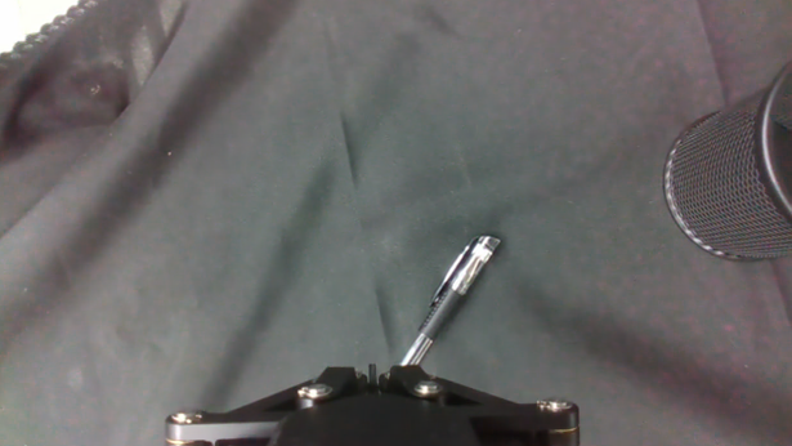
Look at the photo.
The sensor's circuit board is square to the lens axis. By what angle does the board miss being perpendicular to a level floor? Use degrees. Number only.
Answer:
84
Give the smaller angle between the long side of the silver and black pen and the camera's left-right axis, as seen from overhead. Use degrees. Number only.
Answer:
56
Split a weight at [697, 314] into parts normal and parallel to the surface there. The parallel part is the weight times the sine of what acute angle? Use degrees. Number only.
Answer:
0
